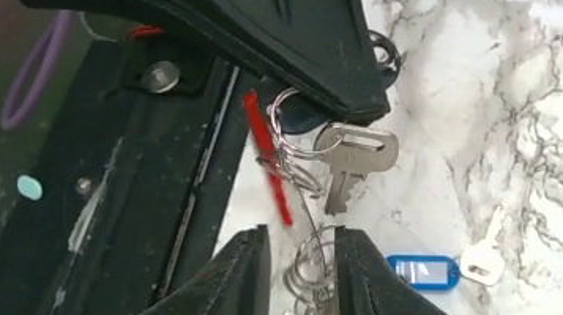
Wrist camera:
Judging by the picture, is the gripper right of the blue-tagged key near (426, 273) or left of it?
left
Would a robot that picked up the blue-tagged key near (426, 273) and carried it to the silver key near (368, 150) need to move it farther from the camera or closer to the camera?
closer
Picture-wise, does getting the silver key near (368, 150) to the blue-tagged key near (426, 273) require moving it down or up?
down
is the robot's hand on the left or right of the silver key near (368, 150) in this shot?
left
